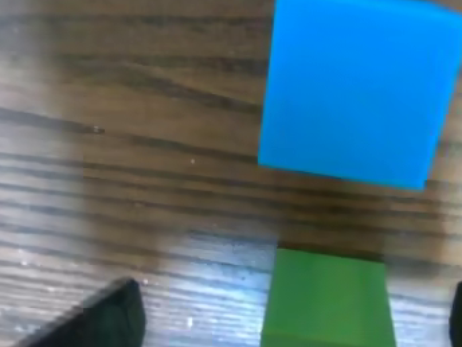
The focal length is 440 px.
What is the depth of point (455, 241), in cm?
10.2
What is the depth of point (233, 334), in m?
0.12
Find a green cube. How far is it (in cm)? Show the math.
Pixel: (329, 343)
Edges: (263, 325), (395, 341)
Size in the image = sqrt((395 - 263)^2 + (341 - 325)^2) = 133 px
Real size ≈ 2.6 cm
Depth = focal length * real size / size in the image = 440 * 2.6 / 133 = 8.6 cm
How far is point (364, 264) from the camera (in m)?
0.10
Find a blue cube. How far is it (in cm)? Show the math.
Pixel: (368, 47)
Edges: (268, 70), (450, 100)
Size in the image = sqrt((450 - 268)^2 + (100 - 70)^2) = 184 px
Real size ≈ 2.6 cm
Depth = focal length * real size / size in the image = 440 * 2.6 / 184 = 6.2 cm
